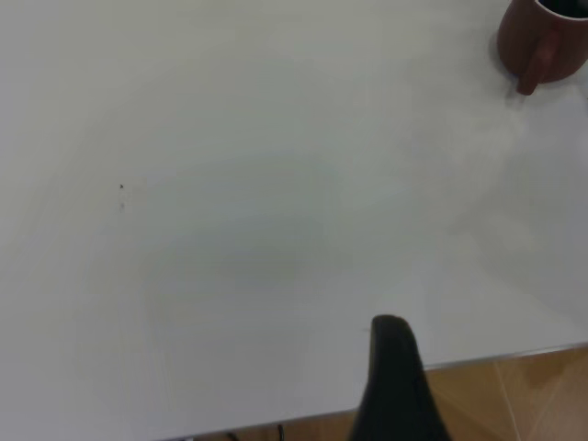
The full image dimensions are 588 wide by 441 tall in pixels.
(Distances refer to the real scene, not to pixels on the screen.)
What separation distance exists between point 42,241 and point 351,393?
1.626 feet

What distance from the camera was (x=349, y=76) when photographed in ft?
1.982

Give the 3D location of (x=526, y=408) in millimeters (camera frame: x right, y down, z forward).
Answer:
(574, 460, 1440)

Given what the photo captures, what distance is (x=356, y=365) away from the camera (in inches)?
3.99

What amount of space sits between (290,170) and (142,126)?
6.29 inches

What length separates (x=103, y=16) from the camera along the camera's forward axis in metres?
0.640

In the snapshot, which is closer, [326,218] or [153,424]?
[153,424]

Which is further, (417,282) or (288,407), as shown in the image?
(417,282)

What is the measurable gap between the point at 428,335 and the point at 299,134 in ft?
0.773

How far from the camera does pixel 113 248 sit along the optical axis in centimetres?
52.0

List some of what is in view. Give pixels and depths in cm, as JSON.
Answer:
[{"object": "red cup", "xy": [537, 37], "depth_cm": 54.3}]

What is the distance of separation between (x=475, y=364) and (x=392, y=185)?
0.181 metres

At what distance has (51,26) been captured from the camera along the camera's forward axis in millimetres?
634

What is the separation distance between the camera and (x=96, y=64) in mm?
611

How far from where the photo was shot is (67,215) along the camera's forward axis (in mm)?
535

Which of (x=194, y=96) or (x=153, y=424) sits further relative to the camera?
(x=194, y=96)

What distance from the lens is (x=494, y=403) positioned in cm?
144.4

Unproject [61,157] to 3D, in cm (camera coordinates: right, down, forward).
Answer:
(-23.7, -6.9, 56.2)
